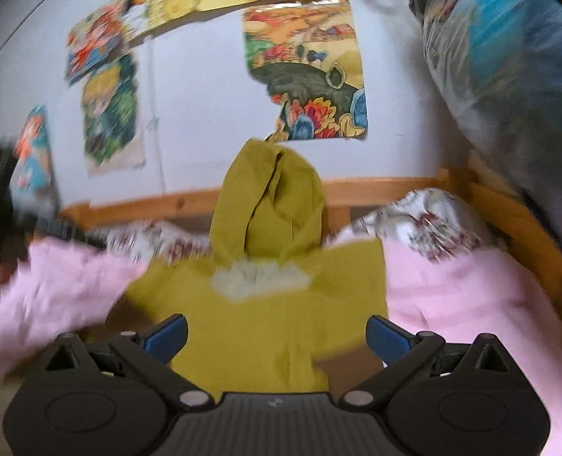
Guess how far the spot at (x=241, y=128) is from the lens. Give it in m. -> 0.634 m.
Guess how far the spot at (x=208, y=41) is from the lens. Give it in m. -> 0.575 m.
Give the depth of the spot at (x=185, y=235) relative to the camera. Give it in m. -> 0.665 m.
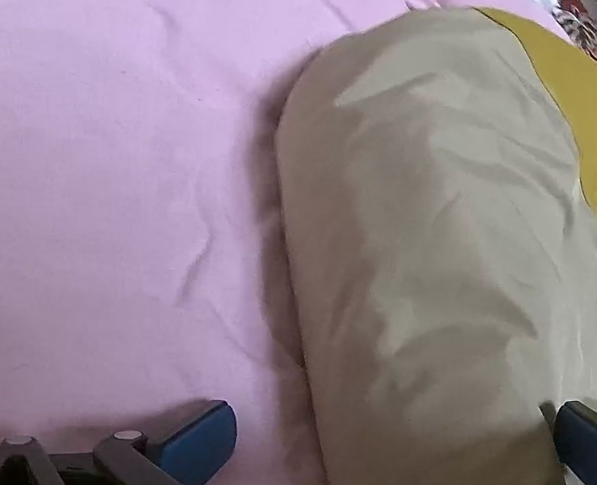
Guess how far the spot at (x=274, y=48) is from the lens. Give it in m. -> 0.265 m.
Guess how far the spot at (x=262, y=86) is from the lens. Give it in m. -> 0.252 m.
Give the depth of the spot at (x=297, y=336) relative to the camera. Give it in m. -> 0.184 m.
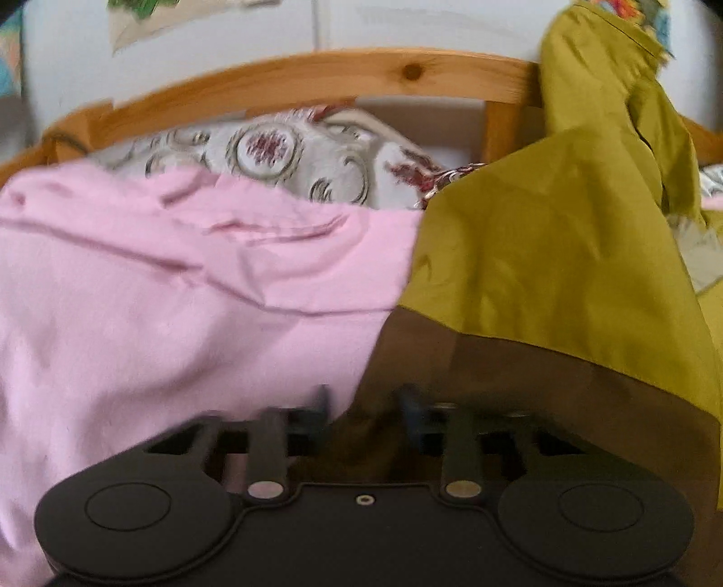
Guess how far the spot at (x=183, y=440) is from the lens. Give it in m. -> 0.077 m.
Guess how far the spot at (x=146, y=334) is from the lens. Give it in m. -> 0.130 m.
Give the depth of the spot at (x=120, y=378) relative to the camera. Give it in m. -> 0.116 m.
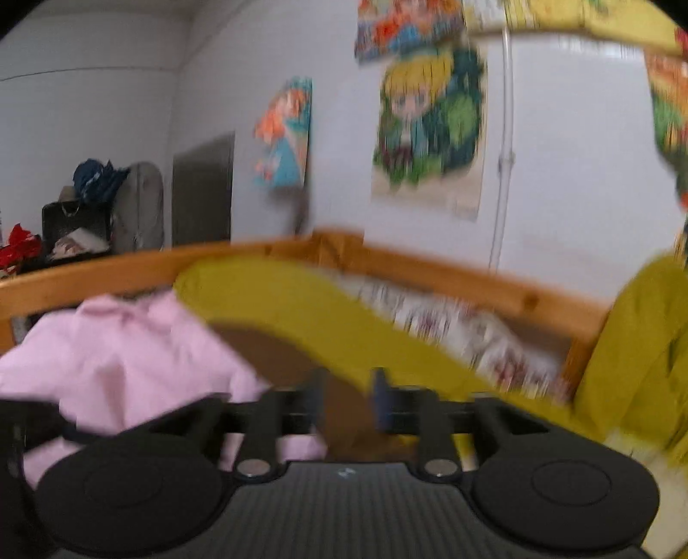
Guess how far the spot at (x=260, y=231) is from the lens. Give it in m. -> 1.014 m.
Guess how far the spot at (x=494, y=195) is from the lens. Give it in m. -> 0.482 m.
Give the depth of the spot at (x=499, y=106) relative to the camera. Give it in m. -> 0.430 m.
